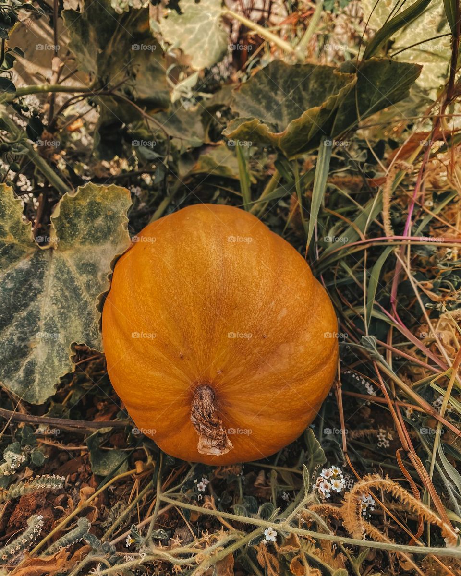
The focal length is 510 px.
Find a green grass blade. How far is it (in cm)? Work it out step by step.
Location: (320, 183)
Edge pixels: (308, 244), (326, 138)
Size in pixels = sqrt((326 - 308)**2 + (244 - 138)**2) = 108 px
Physical size ~ 11.0 cm
Depth = focal length * physical size / size in pixels = 510 * 11.0 / 108 = 51.9 cm
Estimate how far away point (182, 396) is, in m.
0.46
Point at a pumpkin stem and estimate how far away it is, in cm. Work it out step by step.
Location: (208, 423)
Edge pixels: (198, 386), (217, 455)
Size in pixels = sqrt((217 - 198)**2 + (455 - 386)**2) = 72 px
Physical size ~ 6.3 cm
Depth = focal length * physical size / size in pixels = 510 * 6.3 / 72 = 44.6 cm
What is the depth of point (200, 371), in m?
0.46
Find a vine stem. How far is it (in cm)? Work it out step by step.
Location: (80, 509)
Edge pixels: (29, 554), (135, 469)
Size in pixels = sqrt((135 - 29)**2 + (554 - 469)**2) = 136 px
Physical size ~ 12.6 cm
Depth = focal length * physical size / size in pixels = 510 * 12.6 / 136 = 47.2 cm
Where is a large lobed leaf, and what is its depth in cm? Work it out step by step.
Location: (314, 101)
Edge pixels: (223, 132), (418, 74)
Size in pixels = sqrt((418 - 223)**2 + (132 - 74)**2) = 203 px
Physical size ~ 21.3 cm
Depth = focal length * physical size / size in pixels = 510 * 21.3 / 203 = 53.5 cm
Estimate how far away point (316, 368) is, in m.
0.48
